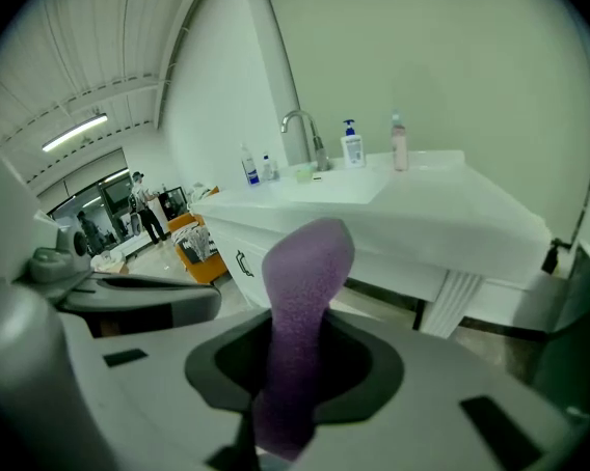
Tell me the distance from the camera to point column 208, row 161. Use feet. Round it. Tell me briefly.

Somewhere near 5 ft.

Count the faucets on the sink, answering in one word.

One

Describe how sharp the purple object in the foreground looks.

The purple object looks soft and slightly blurry.

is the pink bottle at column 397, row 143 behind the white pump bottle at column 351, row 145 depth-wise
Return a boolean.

False

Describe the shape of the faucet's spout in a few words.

A curved, arching hook

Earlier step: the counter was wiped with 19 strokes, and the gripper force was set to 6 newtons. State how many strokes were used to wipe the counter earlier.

The counter was wiped with 19 strokes.

